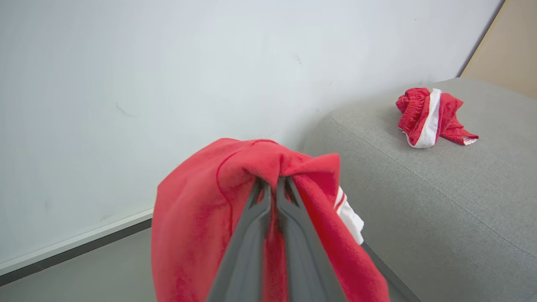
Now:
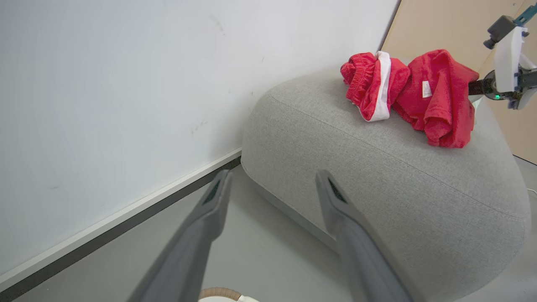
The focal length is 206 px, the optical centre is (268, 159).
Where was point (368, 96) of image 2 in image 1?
[417, 125]
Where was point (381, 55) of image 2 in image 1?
[433, 91]
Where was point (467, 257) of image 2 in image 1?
[482, 283]
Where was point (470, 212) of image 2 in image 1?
[490, 243]
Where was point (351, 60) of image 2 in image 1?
[407, 94]
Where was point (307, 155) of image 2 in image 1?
[354, 170]
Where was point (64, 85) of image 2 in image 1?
[197, 105]
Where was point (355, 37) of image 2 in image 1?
[434, 56]
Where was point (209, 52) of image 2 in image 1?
[287, 80]
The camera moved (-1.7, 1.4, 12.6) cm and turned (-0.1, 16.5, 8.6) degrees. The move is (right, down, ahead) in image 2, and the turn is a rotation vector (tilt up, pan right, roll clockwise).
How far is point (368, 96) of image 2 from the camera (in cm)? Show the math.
In image 1: (417, 125)
Lens distortion: small
Without the rotation = (417, 125) rotated by (0.1, -16.5, -8.6) degrees = (335, 115)
Shift in x = 335 - 368 = -33 px
Pixels from centre = 335 - 268 = 67 px
Depth = (focal length * move right - pixels from centre * move ahead) / shift = (206 * (-1.7) - 67 * 12.6) / (-33) = (-350.2 - 844.2) / (-33) = -1194.4 / (-33) = 36.2 cm
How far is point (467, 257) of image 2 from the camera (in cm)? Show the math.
In image 1: (482, 283)
Lens distortion: too large to triangulate
Depth: about 29.8 cm
